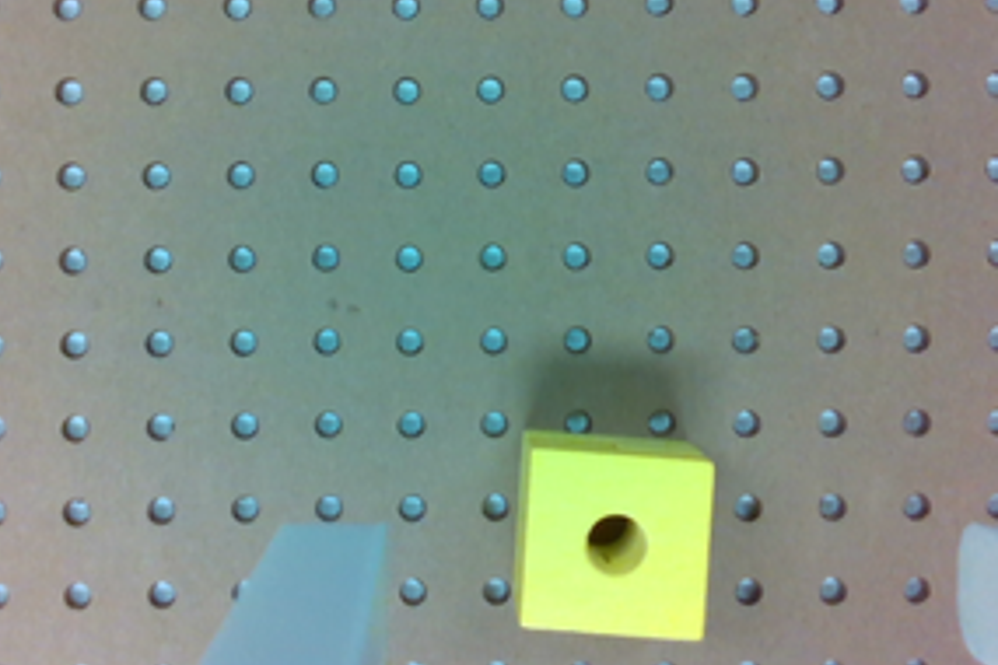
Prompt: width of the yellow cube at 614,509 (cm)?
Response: 5.1 centimeters

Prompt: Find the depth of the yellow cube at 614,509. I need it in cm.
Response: 29.4 centimeters

